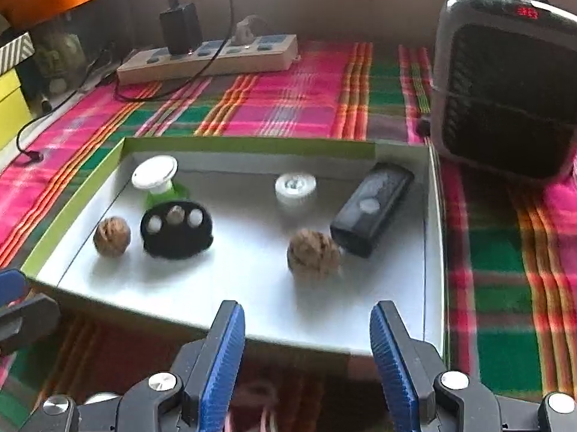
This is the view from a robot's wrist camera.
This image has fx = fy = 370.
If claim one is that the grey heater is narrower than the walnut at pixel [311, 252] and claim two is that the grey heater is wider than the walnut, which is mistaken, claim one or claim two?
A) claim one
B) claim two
A

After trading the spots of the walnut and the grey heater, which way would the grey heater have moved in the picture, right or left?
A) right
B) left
B

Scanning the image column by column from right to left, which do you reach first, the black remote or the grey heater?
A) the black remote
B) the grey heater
B

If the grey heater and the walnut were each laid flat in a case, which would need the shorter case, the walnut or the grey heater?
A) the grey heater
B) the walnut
B

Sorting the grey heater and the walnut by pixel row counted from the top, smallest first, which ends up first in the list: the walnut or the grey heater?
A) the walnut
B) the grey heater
B

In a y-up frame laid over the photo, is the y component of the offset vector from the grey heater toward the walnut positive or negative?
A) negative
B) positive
A

